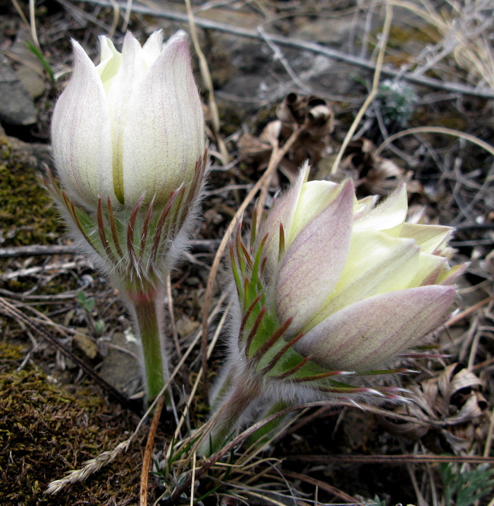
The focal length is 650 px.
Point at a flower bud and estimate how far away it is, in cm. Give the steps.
Location: (334, 290)
Edges: (230, 376), (439, 226)
Size in pixels = sqrt((439 - 230)^2 + (376 - 226)^2) = 257 px
True size: about 5.9 cm
Distance from the camera = focal length * true size / size in pixels = 650 * 5.9 / 257 = 14.9 cm
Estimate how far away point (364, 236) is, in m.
0.148
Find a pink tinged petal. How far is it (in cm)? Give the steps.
Location: (164, 127)
Edges: (150, 199), (183, 32)
Size in pixels = sqrt((183 - 150)^2 + (199 - 32)^2) = 170 px
True size: about 4.1 cm
Distance from the camera = focal length * true size / size in pixels = 650 * 4.1 / 170 = 15.7 cm
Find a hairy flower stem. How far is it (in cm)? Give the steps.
Location: (150, 337)
Edges: (144, 293), (157, 394)
Size in pixels = sqrt((157 - 144)^2 + (394 - 293)^2) = 102 px
True size: about 3.0 cm
Distance from the camera = focal length * true size / size in pixels = 650 * 3.0 / 102 = 19.1 cm
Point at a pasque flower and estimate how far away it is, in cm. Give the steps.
Location: (131, 171)
Edges: (126, 37), (148, 396)
Size in pixels = sqrt((148 - 126)^2 + (396 - 37)^2) = 360 px
True size: about 8.8 cm
Distance from the camera = focal length * true size / size in pixels = 650 * 8.8 / 360 = 15.9 cm
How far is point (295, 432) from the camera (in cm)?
21.6
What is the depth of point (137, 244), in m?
0.169
